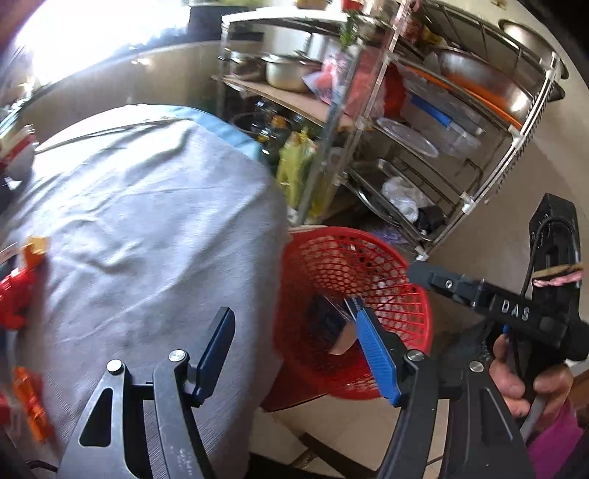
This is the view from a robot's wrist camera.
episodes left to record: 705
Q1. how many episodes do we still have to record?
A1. 705 episodes

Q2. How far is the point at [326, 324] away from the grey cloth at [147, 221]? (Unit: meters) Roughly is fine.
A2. 0.28 meters

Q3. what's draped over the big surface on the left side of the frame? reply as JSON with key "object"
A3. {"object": "grey cloth"}

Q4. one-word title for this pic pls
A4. Clutter

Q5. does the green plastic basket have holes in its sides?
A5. it's red, not green, and yes it has holes

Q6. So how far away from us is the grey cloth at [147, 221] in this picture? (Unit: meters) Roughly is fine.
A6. 0.21 meters

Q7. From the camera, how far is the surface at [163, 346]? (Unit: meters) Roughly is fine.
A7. 0.15 meters

